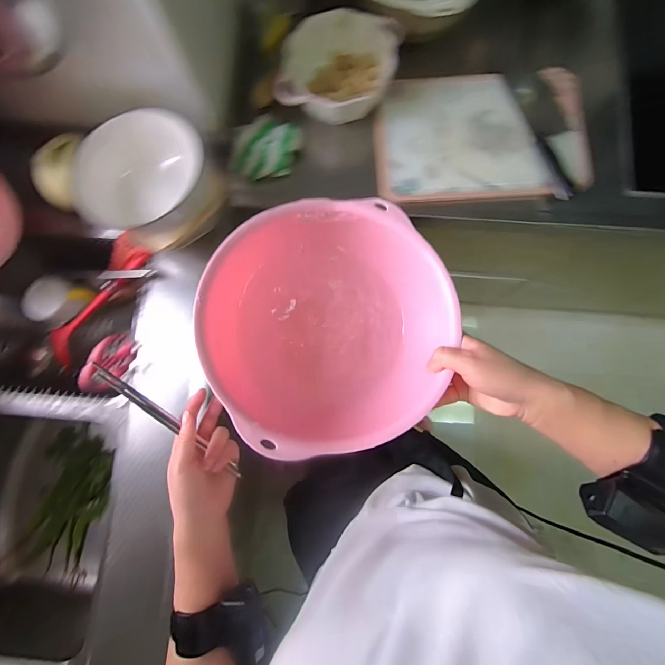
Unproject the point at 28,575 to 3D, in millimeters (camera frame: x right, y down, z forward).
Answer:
(-640, 512, 720)

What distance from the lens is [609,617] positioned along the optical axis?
0.616 ft

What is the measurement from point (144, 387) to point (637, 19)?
1121 millimetres

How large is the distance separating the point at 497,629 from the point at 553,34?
99.9 cm

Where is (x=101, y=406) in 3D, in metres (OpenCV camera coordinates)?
(-0.414, 0.133, 0.613)

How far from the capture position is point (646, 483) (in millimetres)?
267

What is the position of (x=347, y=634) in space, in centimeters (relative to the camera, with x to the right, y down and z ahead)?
(1.0, 20.9, 23.7)

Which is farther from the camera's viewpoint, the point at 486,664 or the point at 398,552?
the point at 398,552

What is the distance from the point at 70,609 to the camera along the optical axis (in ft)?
2.586

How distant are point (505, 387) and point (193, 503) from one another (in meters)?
0.321

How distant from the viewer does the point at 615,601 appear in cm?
19.5

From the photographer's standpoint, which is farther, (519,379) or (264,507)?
(264,507)

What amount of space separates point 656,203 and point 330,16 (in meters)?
0.733

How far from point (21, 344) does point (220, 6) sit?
74.6cm

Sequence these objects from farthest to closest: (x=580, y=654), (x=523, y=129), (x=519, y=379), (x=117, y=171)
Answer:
(x=523, y=129)
(x=117, y=171)
(x=519, y=379)
(x=580, y=654)

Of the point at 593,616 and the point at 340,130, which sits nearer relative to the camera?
the point at 593,616

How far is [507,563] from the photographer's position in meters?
0.234

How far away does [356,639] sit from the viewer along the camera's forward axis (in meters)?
0.230

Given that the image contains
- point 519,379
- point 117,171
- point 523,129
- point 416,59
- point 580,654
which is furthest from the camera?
point 416,59

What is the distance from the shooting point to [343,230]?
391 millimetres

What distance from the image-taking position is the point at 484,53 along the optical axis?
77.8cm

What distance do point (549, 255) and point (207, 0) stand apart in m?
1.116

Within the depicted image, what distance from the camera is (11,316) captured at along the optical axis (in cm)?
67.8
